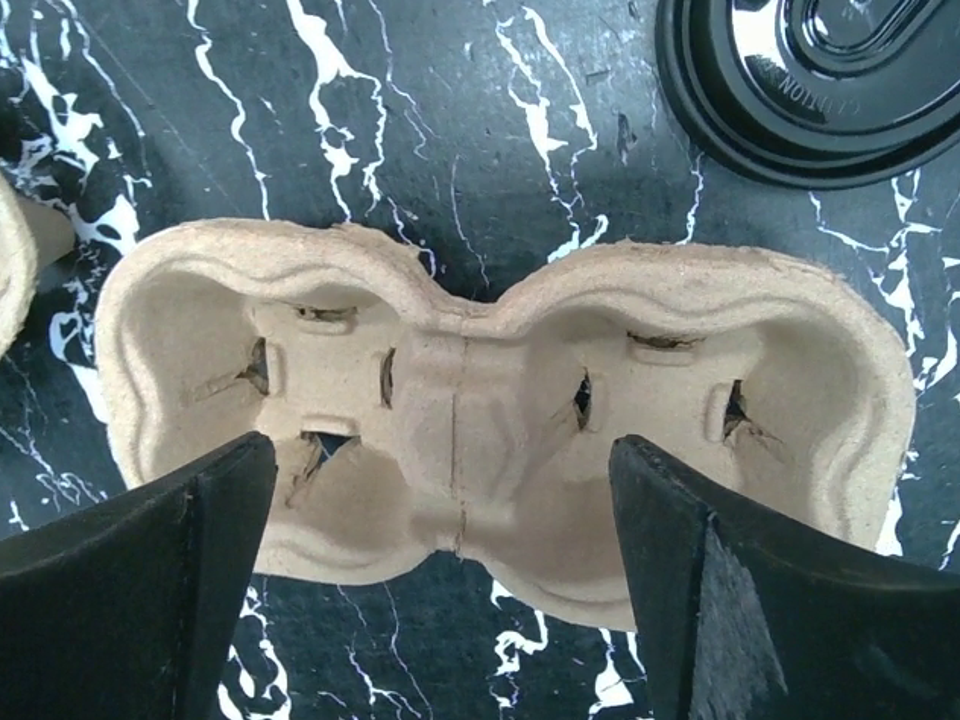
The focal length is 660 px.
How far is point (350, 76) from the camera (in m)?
0.20
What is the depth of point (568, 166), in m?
0.20
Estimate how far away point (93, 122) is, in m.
0.23
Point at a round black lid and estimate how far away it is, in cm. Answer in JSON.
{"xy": [827, 90], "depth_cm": 15.6}
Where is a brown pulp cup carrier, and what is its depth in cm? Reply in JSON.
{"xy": [280, 330], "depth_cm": 22.3}
